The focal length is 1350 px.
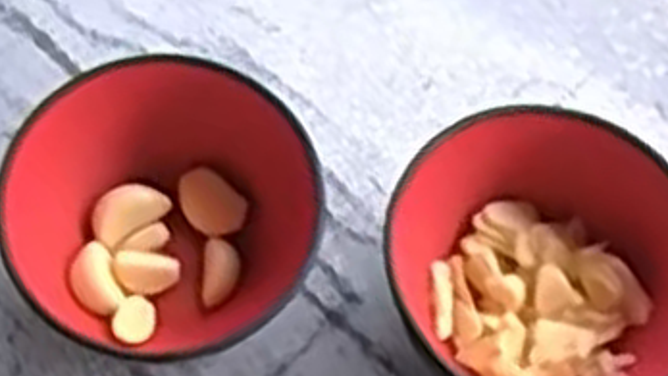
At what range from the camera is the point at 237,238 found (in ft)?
1.633

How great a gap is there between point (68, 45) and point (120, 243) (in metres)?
0.095

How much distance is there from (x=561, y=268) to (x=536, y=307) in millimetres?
17

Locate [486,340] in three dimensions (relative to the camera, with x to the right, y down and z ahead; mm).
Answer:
(53, 53, 487)

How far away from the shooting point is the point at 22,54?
1.754 feet

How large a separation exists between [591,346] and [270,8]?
184 mm

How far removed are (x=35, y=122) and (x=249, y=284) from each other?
99 millimetres

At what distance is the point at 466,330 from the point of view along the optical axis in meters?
0.490

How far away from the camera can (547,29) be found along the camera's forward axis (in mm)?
555

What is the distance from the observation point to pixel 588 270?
0.495 metres

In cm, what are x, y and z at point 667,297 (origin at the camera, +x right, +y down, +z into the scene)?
(11.5, 3.7, 48.7)

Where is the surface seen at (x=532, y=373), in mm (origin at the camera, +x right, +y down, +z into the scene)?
(67, 63, 481)

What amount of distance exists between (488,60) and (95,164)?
16.9 centimetres

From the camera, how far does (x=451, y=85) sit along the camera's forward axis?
1.790 feet

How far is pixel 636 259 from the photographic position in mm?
492

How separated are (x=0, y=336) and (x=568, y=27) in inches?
10.06

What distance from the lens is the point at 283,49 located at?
546 millimetres

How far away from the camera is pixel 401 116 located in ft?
1.763
